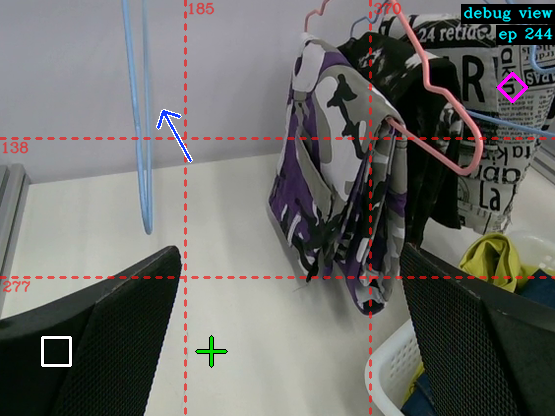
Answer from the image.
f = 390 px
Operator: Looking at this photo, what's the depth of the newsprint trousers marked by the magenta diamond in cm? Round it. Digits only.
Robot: 37
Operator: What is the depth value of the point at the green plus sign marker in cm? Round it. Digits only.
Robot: 50
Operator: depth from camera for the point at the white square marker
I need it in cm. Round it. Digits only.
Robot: 7
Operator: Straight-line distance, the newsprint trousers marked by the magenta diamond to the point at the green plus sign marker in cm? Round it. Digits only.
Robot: 46
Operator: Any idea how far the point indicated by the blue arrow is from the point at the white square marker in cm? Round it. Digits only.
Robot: 70
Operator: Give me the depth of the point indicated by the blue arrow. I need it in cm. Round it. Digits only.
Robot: 72
